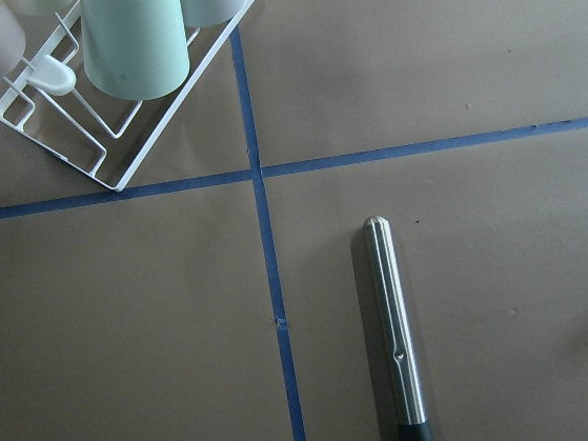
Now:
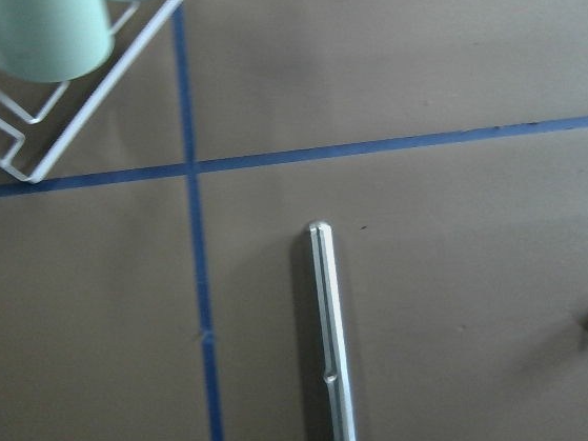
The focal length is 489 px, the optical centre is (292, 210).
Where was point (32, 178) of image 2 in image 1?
[117, 187]
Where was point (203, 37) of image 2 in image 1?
[262, 55]
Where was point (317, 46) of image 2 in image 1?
[364, 59]
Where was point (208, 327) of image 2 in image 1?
[282, 316]
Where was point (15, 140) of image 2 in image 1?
[99, 154]
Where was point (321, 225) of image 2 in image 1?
[379, 219]
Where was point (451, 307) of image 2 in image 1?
[502, 292]
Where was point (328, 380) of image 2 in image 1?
[397, 358]
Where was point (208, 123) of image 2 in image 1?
[270, 132]
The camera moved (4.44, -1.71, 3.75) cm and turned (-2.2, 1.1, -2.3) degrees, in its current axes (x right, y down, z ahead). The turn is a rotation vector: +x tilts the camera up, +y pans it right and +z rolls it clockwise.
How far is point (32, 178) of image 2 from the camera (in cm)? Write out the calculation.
Same point in image 1: (117, 187)
Lens distortion: small
Corrected for the turn = (117, 187) rotated by (2.2, -1.1, 2.3) degrees = (107, 161)
Parallax in x = 107 - 32 = 75 px
Pixels from centre = 107 - 292 = -185 px
Depth = (focal length * move right - pixels from centre * move ahead) / parallax = (489 * 4.44 - (-185) * 3.75) / 75 = (2171.16 - (-693.75)) / 75 = 2864.91 / 75 = 38.2 cm
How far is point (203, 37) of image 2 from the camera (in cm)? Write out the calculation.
Same point in image 1: (262, 55)
Lens distortion: small
Corrected for the turn = (262, 55) rotated by (2.2, -1.1, 2.3) degrees = (259, 33)
Parallax in x = 259 - 203 = 56 px
Pixels from centre = 259 - 292 = -33 px
Depth = (focal length * move right - pixels from centre * move ahead) / parallax = (489 * 4.44 - (-33) * 3.75) / 56 = (2171.16 - (-123.75)) / 56 = 2294.91 / 56 = 41.0 cm
